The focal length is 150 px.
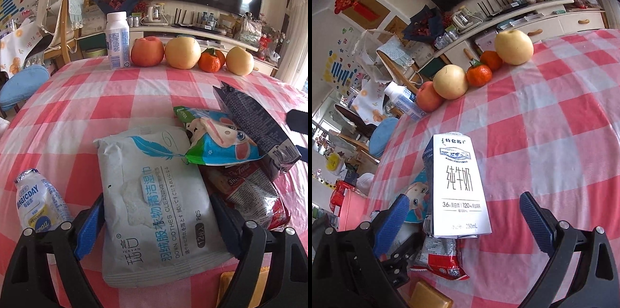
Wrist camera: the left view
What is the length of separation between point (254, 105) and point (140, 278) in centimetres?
17.9

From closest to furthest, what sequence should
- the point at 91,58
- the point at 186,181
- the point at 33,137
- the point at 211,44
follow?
1. the point at 186,181
2. the point at 33,137
3. the point at 91,58
4. the point at 211,44

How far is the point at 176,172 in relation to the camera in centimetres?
10.9

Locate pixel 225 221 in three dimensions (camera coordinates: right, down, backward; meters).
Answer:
(0.044, 0.042, -0.079)

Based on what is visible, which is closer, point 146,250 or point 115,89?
point 146,250

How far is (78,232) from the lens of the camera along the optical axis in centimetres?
6.6

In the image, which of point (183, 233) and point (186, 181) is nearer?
point (183, 233)

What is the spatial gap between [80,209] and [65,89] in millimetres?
246

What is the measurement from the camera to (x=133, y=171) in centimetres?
11.0

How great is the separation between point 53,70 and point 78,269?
6.591 ft

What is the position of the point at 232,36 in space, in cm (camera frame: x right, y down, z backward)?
(77.4, -118.4, -99.6)

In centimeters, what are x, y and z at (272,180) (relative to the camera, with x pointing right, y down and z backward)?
(11.5, 2.6, -11.2)

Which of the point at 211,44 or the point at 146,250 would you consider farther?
the point at 211,44

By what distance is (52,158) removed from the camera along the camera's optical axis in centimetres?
14.8

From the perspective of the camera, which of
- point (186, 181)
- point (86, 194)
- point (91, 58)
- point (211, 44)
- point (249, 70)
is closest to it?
point (186, 181)

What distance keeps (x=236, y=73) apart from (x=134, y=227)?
1.337 feet

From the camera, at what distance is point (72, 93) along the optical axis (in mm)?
231

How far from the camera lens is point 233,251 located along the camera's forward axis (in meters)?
0.06

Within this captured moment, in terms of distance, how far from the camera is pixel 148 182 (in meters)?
0.10

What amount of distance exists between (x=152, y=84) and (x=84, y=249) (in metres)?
0.25

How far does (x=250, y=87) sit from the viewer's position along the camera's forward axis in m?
0.27

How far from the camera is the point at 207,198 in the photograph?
0.10 meters

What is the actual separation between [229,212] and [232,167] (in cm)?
5.5
